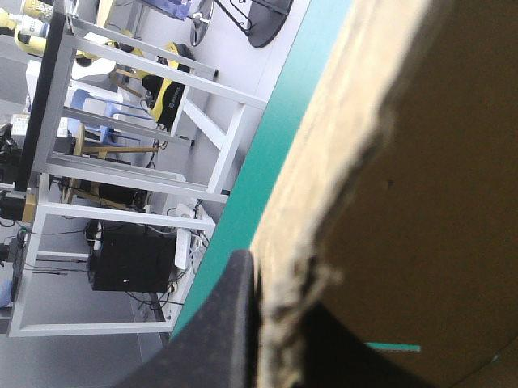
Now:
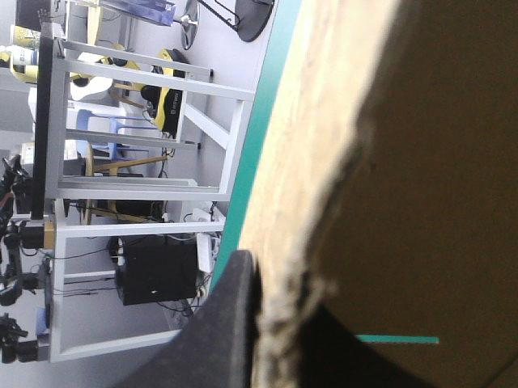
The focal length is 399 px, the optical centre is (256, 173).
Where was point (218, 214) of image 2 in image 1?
[202, 213]
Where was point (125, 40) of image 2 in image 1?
[133, 27]
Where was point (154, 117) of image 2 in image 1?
[151, 108]
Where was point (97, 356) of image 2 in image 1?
[57, 338]
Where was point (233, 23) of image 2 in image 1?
[245, 27]
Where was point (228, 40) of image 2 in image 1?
[237, 43]
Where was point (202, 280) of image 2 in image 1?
[176, 276]
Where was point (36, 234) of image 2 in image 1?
[16, 205]
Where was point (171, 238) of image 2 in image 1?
[151, 230]
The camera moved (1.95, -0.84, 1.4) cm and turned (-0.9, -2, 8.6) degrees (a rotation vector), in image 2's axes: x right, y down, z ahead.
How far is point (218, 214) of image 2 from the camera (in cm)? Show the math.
In image 1: (202, 213)
Lens distortion: small
With the camera's turn undone = (202, 213) rotated by (0.9, 2, -8.6) degrees = (222, 213)
Disparity in x = 222 − 218 = 4 px, too small to triangulate
Depth by eye ≈ 241.8 cm
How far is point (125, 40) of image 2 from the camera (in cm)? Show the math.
In image 1: (133, 27)
Lens distortion: small
With the camera's turn undone = (133, 27) rotated by (0.9, 2, -8.6) degrees = (127, 40)
Disparity in x = 127 − 125 = 2 px, too small to triangulate
Depth by eye ≈ 515.2 cm
